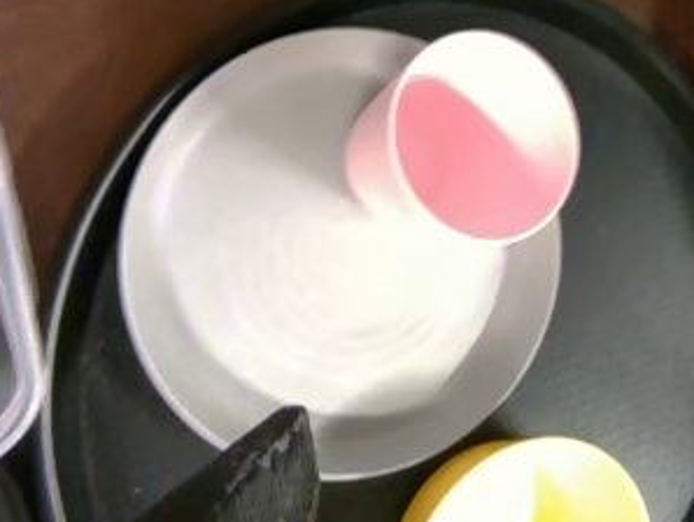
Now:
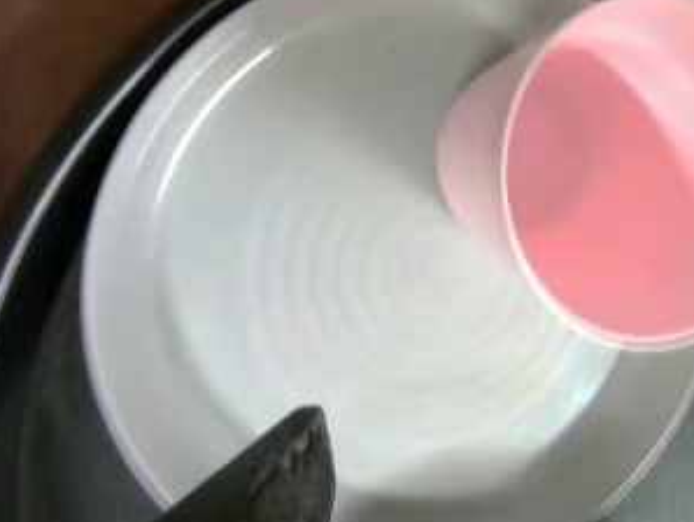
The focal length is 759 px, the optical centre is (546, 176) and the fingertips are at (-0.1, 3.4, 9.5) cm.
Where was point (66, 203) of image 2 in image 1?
[96, 234]
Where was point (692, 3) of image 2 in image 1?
[492, 36]
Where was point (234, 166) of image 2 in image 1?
[205, 195]
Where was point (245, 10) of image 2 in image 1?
[201, 87]
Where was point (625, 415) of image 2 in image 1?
[507, 335]
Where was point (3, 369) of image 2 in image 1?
[66, 354]
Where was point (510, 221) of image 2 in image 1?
[411, 193]
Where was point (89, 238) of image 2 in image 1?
[120, 252]
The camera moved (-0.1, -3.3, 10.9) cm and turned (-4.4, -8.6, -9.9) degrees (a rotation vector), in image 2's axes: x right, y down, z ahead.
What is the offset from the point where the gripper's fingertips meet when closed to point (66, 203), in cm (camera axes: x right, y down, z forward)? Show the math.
In image 1: (96, 234)
Lens distortion: small
With the camera's turn undone = (96, 234) rotated by (4.4, 8.6, 9.9) degrees = (240, 110)
Parallax in x = 240 - 66 = 174 px
Pixels from centre = 240 - 546 = -306 px
Depth = (focal length * move right - pixels from centre * move ahead) / parallax = (759 * (-0.1) - (-306) * 10.9) / 174 = (-75.9 - (-3335.4)) / 174 = 3259.5 / 174 = 18.7 cm
Right of the camera ~ -12.0 cm
Down from the camera ~ 0.7 cm
From the fingertips = (right, down, depth) - fingertips = (-12.0, 0.7, 18.7) - (-0.1, 3.4, 9.5) = (-11.9, -2.7, 9.2) cm
Between the fingers? no
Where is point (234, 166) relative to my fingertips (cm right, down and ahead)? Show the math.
In image 1: (205, 195)
Lens distortion: small
With the camera's turn undone = (205, 195) rotated by (4.4, 8.6, 9.9) degrees = (339, 91)
Parallax in x = 339 - 234 = 105 px
Pixels from centre = 339 - 546 = -207 px
Depth = (focal length * move right - pixels from centre * move ahead) / parallax = (759 * (-0.1) - (-207) * 10.9) / 105 = (-75.9 - (-2256.3)) / 105 = 2180.4 / 105 = 20.8 cm
Right of the camera = (x - centre x) * depth / focal length = (234 - 546) * 20.8 / 759 = -8.6 cm
Down from the camera = (y - centre y) * depth / focal length = (166 - 176) * 20.8 / 759 = -0.3 cm
From the fingertips = (right, down, depth) - fingertips = (-8.6, -0.3, 20.8) - (-0.1, 3.4, 9.5) = (-8.5, -3.7, 11.3) cm
Between the fingers? no
